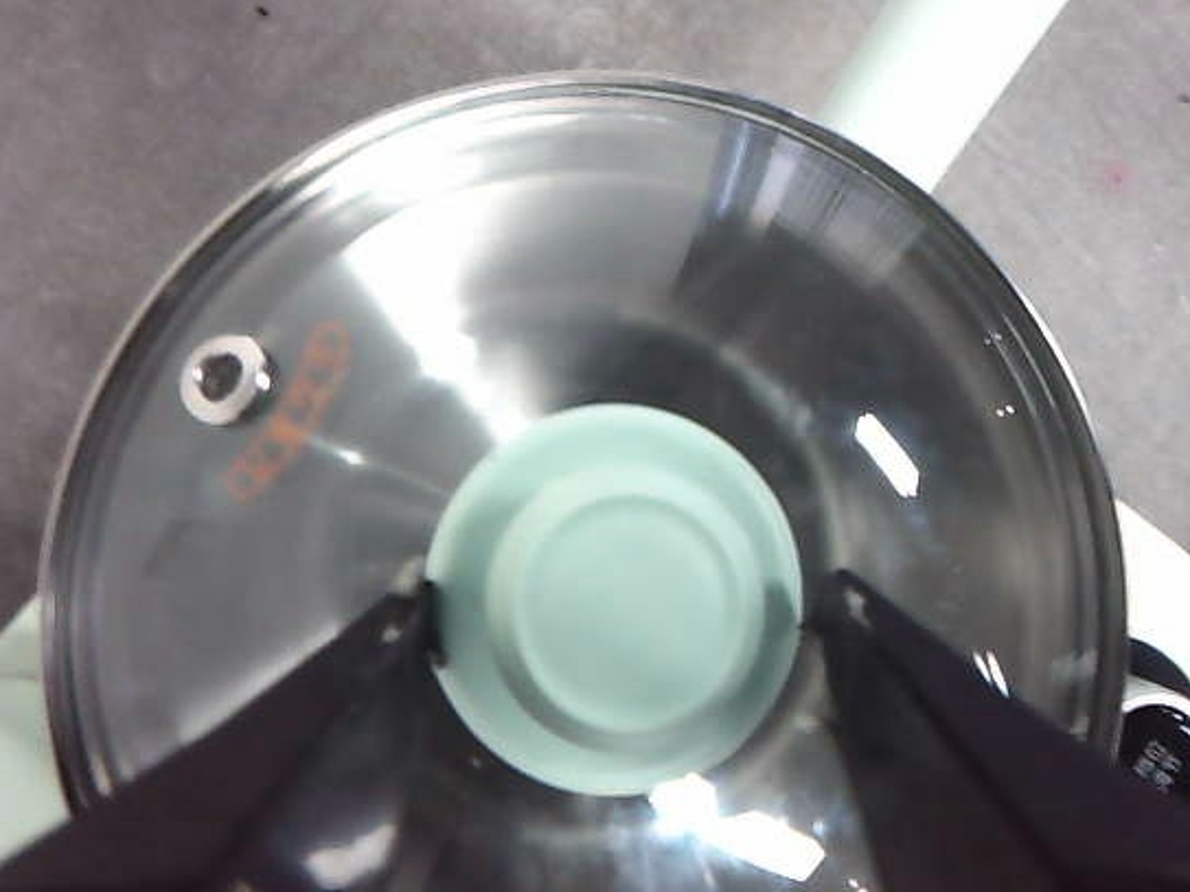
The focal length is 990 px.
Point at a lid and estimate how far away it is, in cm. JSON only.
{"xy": [334, 410], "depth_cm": 15.2}
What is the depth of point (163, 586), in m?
0.147
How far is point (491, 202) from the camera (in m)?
0.154
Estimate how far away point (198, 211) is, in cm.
29.3
